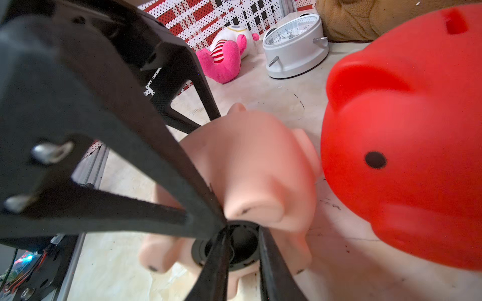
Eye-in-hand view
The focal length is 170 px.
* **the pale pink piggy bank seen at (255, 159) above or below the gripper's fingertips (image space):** Above
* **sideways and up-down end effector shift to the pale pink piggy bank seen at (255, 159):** Right by 6 millimetres, up by 46 millimetres
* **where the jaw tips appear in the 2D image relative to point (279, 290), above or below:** Above
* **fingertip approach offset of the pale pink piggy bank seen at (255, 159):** 10 millimetres
